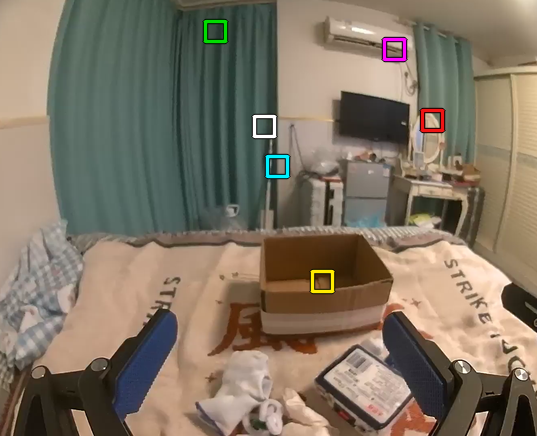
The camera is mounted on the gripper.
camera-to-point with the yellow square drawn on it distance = 1.7 feet.
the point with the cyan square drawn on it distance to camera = 7.4 feet.
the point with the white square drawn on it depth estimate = 7.2 feet.
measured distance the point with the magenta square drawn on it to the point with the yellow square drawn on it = 8.0 feet.
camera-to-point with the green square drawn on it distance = 6.2 feet.
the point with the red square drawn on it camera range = 6.5 feet.
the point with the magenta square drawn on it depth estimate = 5.8 feet.
